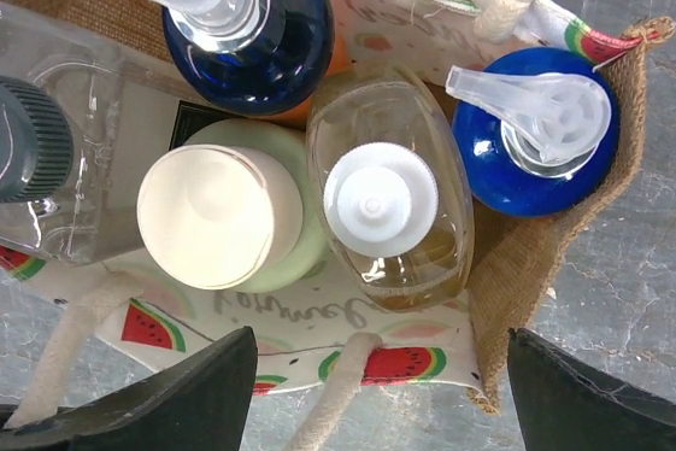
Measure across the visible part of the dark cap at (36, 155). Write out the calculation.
Physical span: about 3.2 cm
Opposite edges: (36, 87), (36, 199)
Apparent span = 199 - 87 = 112 px
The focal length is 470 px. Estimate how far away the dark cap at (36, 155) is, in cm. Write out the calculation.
Distance = focal length * physical span / apparent span = 470 * 3.2 / 112 = 13.4 cm
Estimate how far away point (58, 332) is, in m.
0.17
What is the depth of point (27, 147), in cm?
12.8
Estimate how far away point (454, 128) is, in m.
0.16
